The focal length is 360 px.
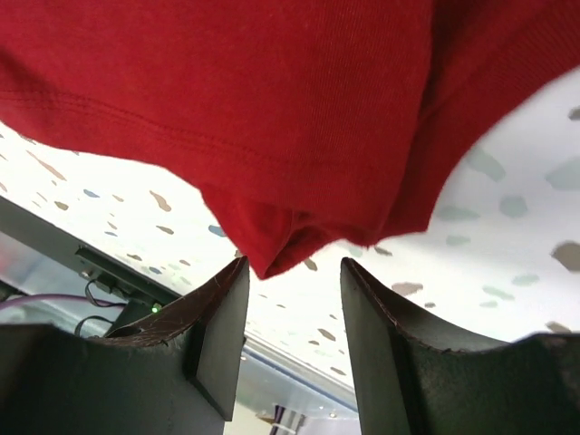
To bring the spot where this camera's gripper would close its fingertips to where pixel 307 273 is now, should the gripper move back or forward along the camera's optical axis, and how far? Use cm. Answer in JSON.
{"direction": "forward", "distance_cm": 7.4}

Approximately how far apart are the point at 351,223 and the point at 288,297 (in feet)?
0.493

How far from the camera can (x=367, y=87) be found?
96 millimetres

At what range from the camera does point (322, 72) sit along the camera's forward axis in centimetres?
9.6

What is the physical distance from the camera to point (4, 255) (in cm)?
53.6

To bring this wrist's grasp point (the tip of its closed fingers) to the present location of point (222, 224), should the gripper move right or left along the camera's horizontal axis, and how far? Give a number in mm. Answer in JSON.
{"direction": "left", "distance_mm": 33}

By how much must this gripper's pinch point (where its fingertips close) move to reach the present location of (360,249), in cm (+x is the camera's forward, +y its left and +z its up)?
(3.2, -3.3, 0.4)

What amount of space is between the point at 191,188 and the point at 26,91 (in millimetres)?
83

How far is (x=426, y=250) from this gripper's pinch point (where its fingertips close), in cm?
6.2

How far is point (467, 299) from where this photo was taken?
17.9cm

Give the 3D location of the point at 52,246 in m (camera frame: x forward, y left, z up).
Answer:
(0.395, 0.275, -0.026)

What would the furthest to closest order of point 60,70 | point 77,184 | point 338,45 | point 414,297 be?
point 77,184 → point 414,297 → point 60,70 → point 338,45

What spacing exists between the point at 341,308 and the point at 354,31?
0.624ft

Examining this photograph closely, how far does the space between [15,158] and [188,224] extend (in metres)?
0.146

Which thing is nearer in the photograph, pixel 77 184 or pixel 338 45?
pixel 338 45

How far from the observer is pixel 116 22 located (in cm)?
11.2

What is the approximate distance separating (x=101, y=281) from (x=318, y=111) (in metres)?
0.374

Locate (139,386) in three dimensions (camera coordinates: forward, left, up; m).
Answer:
(0.054, 0.024, -0.025)

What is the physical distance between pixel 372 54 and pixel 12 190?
36.0 centimetres

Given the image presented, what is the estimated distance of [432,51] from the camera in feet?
0.295

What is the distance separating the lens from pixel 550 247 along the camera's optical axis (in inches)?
5.23

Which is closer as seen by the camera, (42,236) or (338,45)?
(338,45)

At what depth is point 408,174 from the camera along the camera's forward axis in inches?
4.71

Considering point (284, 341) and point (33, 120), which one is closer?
point (33, 120)

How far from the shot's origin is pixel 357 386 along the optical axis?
4.35 inches

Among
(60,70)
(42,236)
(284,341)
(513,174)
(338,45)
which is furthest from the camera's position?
(42,236)

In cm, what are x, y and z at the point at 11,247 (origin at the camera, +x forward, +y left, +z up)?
(47.8, 38.9, -3.4)
